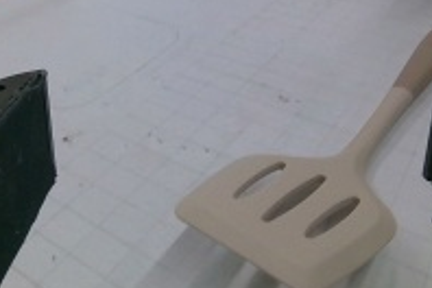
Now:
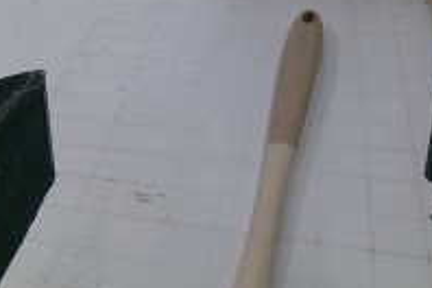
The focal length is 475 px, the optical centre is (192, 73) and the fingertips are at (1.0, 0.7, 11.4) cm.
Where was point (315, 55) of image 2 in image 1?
out of view
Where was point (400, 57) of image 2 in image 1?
out of view
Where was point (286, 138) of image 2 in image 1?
[408, 88]
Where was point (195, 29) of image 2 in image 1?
[350, 21]
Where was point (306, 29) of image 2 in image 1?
out of view
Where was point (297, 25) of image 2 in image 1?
out of view
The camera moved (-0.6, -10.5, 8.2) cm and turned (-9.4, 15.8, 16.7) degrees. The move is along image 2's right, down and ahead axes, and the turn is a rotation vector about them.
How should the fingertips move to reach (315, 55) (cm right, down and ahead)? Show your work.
Same point in image 1: out of view, so can't triangulate
Estimated depth ~ 29.4 cm
Right of the camera = (x - centre x) * depth / focal length = (315 - 192) * 29.4 / 475 = 7.6 cm
Down from the camera = (y - centre y) * depth / focal length = (55 - 73) * 29.4 / 475 = -1.1 cm
Offset = (right, down, depth) - fingertips = (7.6, -1.1, 29.4) - (1.0, 0.7, 11.4) = (6.6, -1.8, 18.0) cm
Is that point where the fingertips would close? no
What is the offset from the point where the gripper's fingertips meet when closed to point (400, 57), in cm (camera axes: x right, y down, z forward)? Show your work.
Same point in image 1: out of view, so can't triangulate
Estimated depth ~ 30.1 cm
Right of the camera = (x - centre x) * depth / focal length = (400 - 192) * 30.1 / 475 = 13.2 cm
Down from the camera = (y - centre y) * depth / focal length = (57 - 73) * 30.1 / 475 = -1.0 cm
Offset = (right, down, depth) - fingertips = (13.2, -1.0, 30.1) - (1.0, 0.7, 11.4) = (12.2, -1.7, 18.7) cm
Is that point where the fingertips would close? no
